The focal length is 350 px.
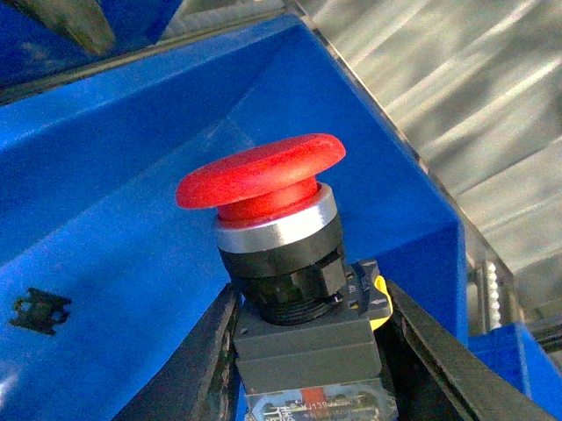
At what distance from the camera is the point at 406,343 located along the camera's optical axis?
7.3 cm

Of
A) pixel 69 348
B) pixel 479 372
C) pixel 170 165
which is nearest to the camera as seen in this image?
pixel 479 372

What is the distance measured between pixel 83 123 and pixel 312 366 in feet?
0.620

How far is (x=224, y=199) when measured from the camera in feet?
0.230

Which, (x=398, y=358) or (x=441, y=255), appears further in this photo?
(x=441, y=255)

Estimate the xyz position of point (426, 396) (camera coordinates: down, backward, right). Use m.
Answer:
(0.036, -0.069, 0.029)

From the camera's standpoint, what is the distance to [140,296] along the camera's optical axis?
32.8 cm

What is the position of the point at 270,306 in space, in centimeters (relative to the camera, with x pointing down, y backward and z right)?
(2.0, -7.6, -0.2)

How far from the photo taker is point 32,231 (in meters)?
0.266

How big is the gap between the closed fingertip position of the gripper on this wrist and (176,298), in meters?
0.281

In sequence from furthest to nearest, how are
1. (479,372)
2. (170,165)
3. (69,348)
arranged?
(170,165) → (69,348) → (479,372)

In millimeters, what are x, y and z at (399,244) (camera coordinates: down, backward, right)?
(42, -498, 168)

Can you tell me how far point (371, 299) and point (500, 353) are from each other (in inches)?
21.49

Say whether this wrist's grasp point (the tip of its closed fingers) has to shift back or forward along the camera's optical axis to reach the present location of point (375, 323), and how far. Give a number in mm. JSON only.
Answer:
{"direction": "back", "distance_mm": 26}

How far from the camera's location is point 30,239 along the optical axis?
0.898ft

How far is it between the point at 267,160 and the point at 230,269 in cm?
2.7

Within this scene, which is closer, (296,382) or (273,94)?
(296,382)

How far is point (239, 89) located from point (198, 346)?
16.27 inches

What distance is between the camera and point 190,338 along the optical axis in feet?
0.233

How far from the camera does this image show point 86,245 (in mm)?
313

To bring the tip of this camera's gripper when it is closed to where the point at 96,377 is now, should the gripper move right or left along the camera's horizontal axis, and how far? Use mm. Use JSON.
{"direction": "left", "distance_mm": 154}

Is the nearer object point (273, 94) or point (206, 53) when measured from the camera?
point (206, 53)

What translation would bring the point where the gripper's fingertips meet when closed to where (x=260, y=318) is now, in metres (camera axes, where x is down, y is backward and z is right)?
(0.002, 0.020, -0.013)

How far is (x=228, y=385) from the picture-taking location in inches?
2.91

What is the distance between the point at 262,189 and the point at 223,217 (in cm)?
1.6

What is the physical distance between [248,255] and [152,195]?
338 mm

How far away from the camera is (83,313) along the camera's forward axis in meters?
0.287
